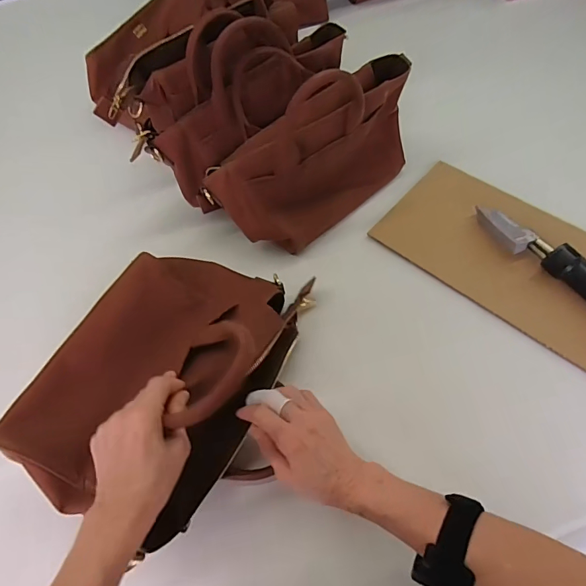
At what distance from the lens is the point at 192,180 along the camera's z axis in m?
0.59

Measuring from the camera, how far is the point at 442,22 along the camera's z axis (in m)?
0.93

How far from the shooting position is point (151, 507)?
316mm

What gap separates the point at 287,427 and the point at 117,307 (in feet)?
0.72

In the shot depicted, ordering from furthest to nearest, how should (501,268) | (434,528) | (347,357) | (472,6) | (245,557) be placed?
(472,6)
(501,268)
(347,357)
(245,557)
(434,528)

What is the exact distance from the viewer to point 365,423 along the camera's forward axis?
1.602 feet

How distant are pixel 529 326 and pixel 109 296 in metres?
0.51

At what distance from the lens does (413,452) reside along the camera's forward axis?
470 mm

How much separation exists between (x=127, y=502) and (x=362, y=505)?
185 mm

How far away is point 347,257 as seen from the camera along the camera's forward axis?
0.56 m

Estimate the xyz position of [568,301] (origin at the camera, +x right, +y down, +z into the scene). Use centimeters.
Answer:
(34.1, 1.1, 52.4)

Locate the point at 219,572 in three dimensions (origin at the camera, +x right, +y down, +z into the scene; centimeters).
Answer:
(-7.5, 28.5, 43.1)

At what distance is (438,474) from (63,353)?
1.342 ft

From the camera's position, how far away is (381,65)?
1.859 feet

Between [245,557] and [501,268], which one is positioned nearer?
[245,557]

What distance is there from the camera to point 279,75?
22.06 inches

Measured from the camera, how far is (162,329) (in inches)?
18.65

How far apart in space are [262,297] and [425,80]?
71.9cm

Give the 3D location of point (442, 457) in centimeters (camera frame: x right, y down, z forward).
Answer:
(16.3, 18.0, 46.4)

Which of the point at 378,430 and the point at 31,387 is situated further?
the point at 378,430

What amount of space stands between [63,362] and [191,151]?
1.031 feet

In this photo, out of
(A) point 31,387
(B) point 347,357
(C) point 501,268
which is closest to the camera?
(A) point 31,387

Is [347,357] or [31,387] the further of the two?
[347,357]
